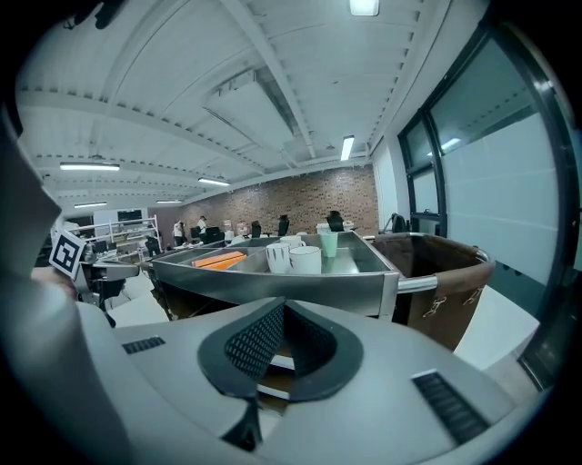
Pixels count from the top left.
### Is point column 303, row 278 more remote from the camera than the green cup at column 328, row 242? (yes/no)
no

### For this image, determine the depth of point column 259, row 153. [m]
3.226 m

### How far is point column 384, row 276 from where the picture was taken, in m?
0.174 m

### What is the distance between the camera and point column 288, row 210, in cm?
439.3 cm

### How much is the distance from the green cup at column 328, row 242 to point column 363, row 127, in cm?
322.4 cm

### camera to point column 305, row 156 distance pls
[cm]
359.9 cm

